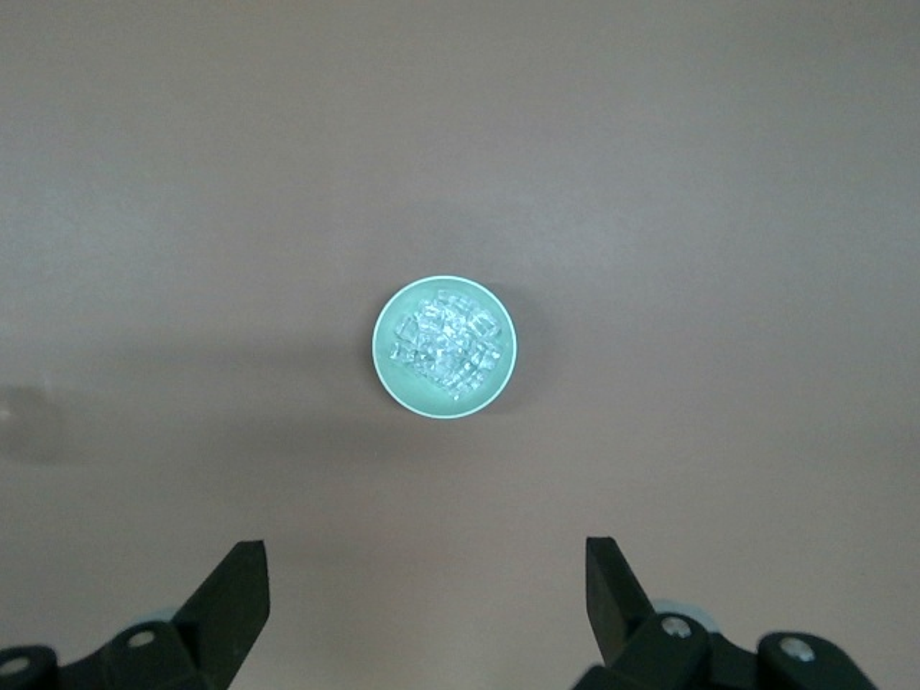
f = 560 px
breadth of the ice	10 centimetres
